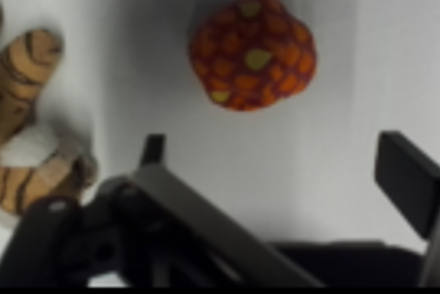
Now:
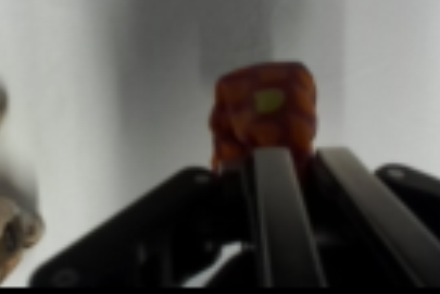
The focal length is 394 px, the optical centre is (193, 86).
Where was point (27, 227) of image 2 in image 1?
[87, 167]
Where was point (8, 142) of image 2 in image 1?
[64, 84]
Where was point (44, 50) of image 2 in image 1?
out of view
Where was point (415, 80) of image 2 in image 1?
out of view
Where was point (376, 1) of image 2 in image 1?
out of view
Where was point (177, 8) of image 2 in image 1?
out of view
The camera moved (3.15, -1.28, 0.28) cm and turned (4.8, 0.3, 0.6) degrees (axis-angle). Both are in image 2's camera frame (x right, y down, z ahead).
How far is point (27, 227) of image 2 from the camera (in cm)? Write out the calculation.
Same point in image 1: (87, 167)
Lens distortion: small
Without the rotation = (87, 167) rotated by (-4.8, -0.3, -0.6) degrees = (84, 203)
Disparity in x = 84 - 27 = 57 px
Pixels from centre = 84 - 193 = -109 px
Depth = (focal length * move right - pixels from centre * move ahead) / disparity = (394 * 3.15 - (-109) * 0.28) / 57 = (1241.1 - (-30.52)) / 57 = 1271.62 / 57 = 22.3 cm
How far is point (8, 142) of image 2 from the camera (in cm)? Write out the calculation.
Same point in image 1: (64, 84)
Lens distortion: small
Without the rotation = (64, 84) rotated by (-4.8, -0.3, -0.6) degrees = (61, 118)
Disparity in x = 61 - 8 = 53 px
Pixels from centre = 61 - 193 = -132 px
Depth = (focal length * move right - pixels from centre * move ahead) / disparity = (394 * 3.15 - (-132) * 0.28) / 53 = (1241.1 - (-36.96)) / 53 = 1278.06 / 53 = 24.1 cm
